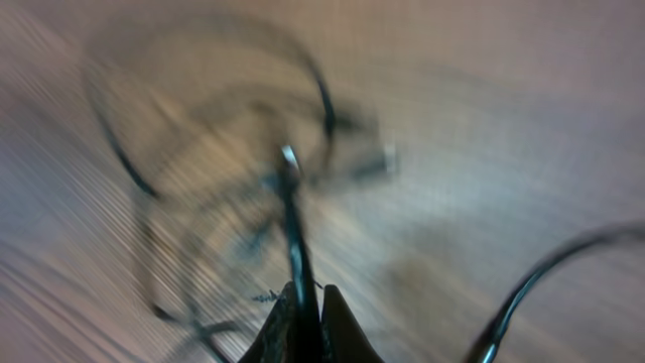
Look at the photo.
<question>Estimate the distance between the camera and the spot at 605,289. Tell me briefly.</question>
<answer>Approximately 6.6 inches.</answer>
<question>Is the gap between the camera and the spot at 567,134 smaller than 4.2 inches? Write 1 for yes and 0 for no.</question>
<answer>0</answer>
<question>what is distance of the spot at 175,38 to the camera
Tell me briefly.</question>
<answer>Around 12.0 inches.</answer>
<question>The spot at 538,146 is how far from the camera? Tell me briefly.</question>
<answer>Roughly 7.5 inches.</answer>
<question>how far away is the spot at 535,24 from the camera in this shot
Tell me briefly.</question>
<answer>Approximately 8.1 inches.</answer>
